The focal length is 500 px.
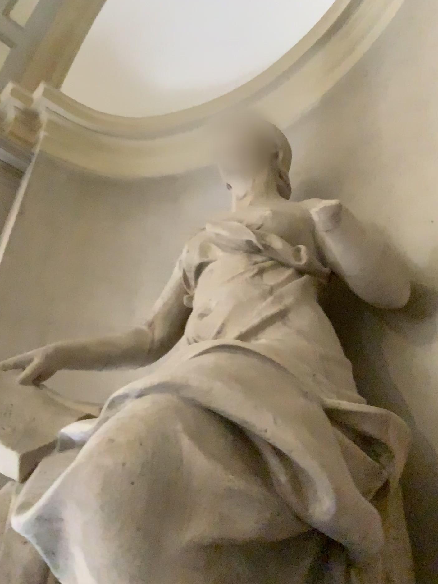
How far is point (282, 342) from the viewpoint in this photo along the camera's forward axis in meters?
1.52

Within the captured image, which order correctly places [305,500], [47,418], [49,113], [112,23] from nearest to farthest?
[305,500] < [47,418] < [49,113] < [112,23]

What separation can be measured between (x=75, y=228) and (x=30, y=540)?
8.88 ft

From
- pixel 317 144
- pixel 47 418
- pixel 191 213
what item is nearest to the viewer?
pixel 47 418

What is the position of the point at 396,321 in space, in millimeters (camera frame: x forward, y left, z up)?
(2116, -751, -124)

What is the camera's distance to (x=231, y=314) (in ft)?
5.76

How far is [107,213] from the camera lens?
144 inches

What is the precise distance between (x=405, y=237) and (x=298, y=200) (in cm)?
85

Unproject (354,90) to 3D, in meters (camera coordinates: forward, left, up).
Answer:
(2.96, -0.81, 1.20)

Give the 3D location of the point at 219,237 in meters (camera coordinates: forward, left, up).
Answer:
(2.09, 0.00, 0.23)

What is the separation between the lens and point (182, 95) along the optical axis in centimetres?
429

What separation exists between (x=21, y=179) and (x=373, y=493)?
321cm

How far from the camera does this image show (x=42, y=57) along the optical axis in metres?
4.19

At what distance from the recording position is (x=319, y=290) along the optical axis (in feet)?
7.83

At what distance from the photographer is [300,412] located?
119cm

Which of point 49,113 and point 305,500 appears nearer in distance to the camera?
point 305,500

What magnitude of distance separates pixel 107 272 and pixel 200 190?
930 millimetres

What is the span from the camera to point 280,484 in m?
1.06

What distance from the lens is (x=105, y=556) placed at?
91 centimetres

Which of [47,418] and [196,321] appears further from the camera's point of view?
[196,321]

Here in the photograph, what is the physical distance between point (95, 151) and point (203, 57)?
1286 millimetres

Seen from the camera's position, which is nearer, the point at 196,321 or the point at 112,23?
the point at 196,321

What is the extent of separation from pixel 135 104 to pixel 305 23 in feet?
5.04
